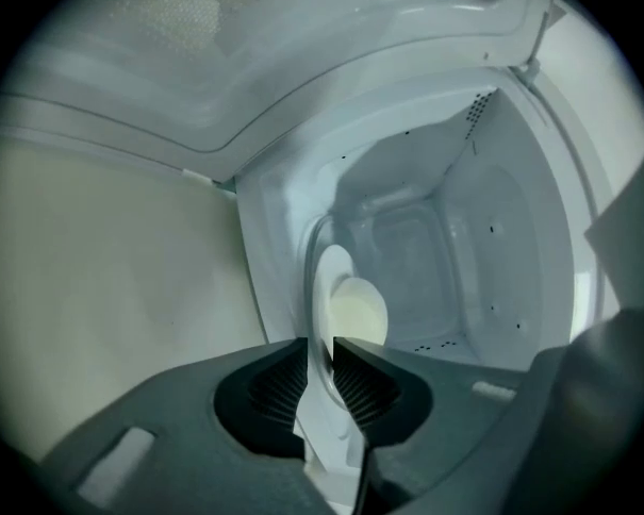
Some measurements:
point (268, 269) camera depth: 4 in
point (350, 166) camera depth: 6 in
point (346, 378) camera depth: 3 in
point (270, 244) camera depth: 4 in
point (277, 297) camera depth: 4 in
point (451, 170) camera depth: 6 in
